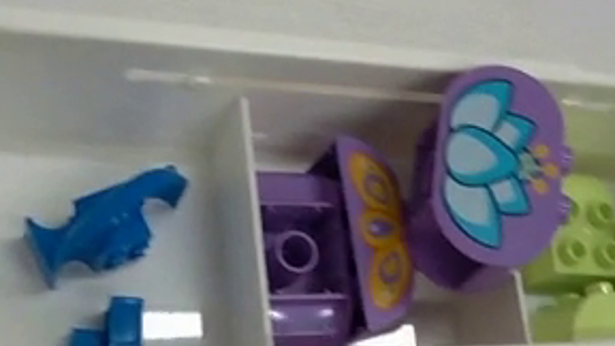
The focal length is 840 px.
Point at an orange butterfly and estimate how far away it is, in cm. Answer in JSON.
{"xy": [374, 229], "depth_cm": 25.7}
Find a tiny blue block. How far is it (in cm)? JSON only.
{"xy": [107, 334], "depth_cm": 23.9}
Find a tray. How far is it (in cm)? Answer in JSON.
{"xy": [289, 43], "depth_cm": 23.7}
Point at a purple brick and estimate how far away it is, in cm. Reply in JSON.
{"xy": [304, 265], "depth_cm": 26.1}
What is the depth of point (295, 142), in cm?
28.0
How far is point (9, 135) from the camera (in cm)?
25.0
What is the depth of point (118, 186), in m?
0.243
